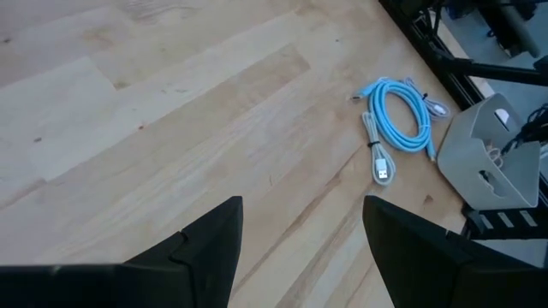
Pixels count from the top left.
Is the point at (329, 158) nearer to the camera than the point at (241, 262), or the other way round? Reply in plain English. In the depth comparison of the point at (241, 262) and the point at (329, 158), the closer one is the point at (241, 262).
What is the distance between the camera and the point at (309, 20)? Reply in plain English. The photo places the point at (309, 20) at a depth of 18.0 inches.
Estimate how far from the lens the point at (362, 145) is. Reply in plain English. The range from the camera to the point at (362, 145) is 16.7 inches.
